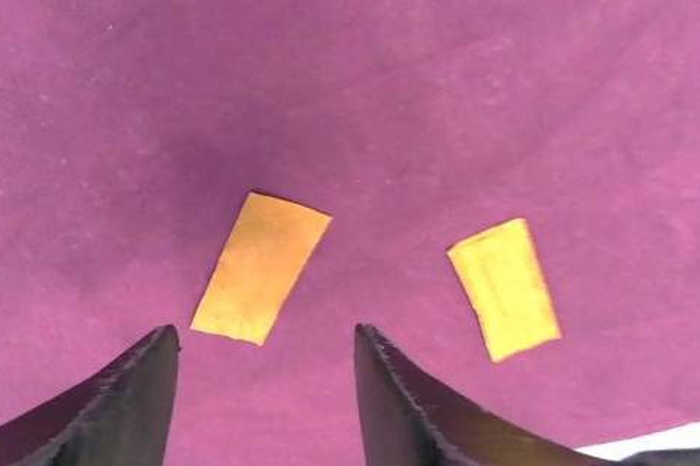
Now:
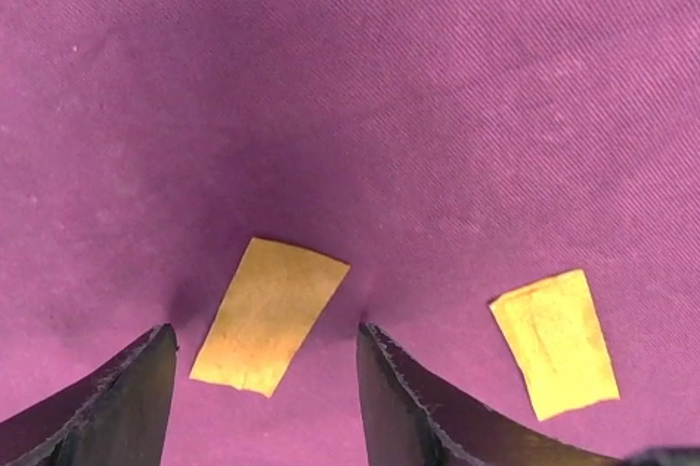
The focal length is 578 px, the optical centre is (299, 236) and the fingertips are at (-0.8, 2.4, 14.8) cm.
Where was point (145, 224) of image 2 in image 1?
[158, 182]
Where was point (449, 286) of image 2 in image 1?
[414, 235]
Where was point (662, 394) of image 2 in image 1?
[594, 333]
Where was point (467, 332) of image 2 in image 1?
[430, 278]
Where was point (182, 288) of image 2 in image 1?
[187, 242]
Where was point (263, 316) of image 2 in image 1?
[257, 267]
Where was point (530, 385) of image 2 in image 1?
[485, 328]
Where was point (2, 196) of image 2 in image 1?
[36, 158]
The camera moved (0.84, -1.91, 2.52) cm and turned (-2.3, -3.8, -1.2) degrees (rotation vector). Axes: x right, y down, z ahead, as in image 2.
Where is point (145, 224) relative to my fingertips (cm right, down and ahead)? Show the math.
In image 1: (158, 182)
Lens distortion: small
With the camera's turn undone = (158, 182) rotated by (2.3, 3.8, 1.2) degrees = (199, 157)
Shift in y = 157 - 224 = -67 px
Pixels from centre = 157 - 236 = -79 px
Depth = (focal length * move down - pixels from centre * move ahead) / shift = (578 * (-1.91) - (-79) * 2.52) / (-67) = (-1103.98 - (-199.08)) / (-67) = -904.9 / (-67) = 13.5 cm
Right of the camera = (x - centre x) * depth / focal length = (145 - 299) * 13.5 / 578 = -3.6 cm
Down from the camera = (y - centre y) * depth / focal length = (224 - 236) * 13.5 / 578 = -0.3 cm
Offset = (right, down, depth) - fingertips = (-3.6, -0.3, 13.5) - (-0.8, 2.4, 14.8) = (-2.8, -2.7, -1.3) cm
Between the fingers? no
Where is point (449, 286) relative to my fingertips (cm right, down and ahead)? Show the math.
In image 1: (414, 235)
Lens distortion: small
With the camera's turn undone = (414, 235) rotated by (2.3, 3.8, 1.2) degrees = (455, 214)
Shift in y = 214 - 286 = -72 px
Pixels from centre = 214 - 236 = -22 px
Depth = (focal length * move down - pixels from centre * move ahead) / shift = (578 * (-1.91) - (-22) * 2.52) / (-72) = (-1103.98 - (-55.44)) / (-72) = -1048.54 / (-72) = 14.6 cm
Right of the camera = (x - centre x) * depth / focal length = (449 - 299) * 14.6 / 578 = 3.8 cm
Down from the camera = (y - centre y) * depth / focal length = (286 - 236) * 14.6 / 578 = 1.3 cm
Offset = (right, down, depth) - fingertips = (3.8, 1.3, 14.6) - (-0.8, 2.4, 14.8) = (4.6, -1.1, -0.2) cm
Between the fingers? maybe
